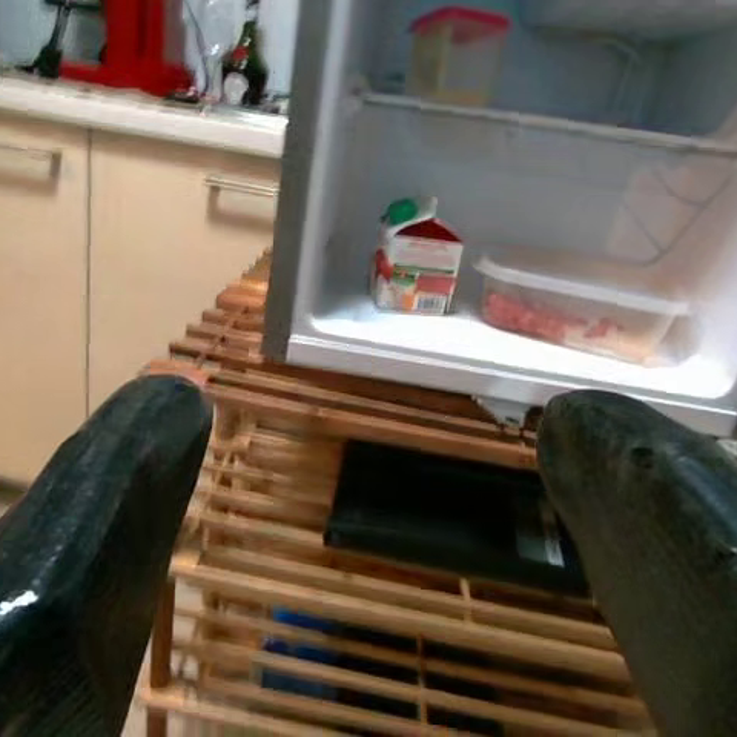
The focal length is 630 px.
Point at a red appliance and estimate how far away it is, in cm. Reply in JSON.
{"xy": [143, 57], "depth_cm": 118.1}
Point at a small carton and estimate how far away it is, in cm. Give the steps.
Position in the image: (419, 254)
Edge pixels: (408, 312), (429, 199)
Size in pixels = √((429 - 408)² + (312 - 199)²) = 115 px
Real size ≈ 10.5 cm
Depth = focal length × real size / size in pixels = 630 × 10.5 / 115 = 57.5 cm
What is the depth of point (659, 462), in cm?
7.1
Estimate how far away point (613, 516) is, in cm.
8.1
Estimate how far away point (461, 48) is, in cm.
52.5
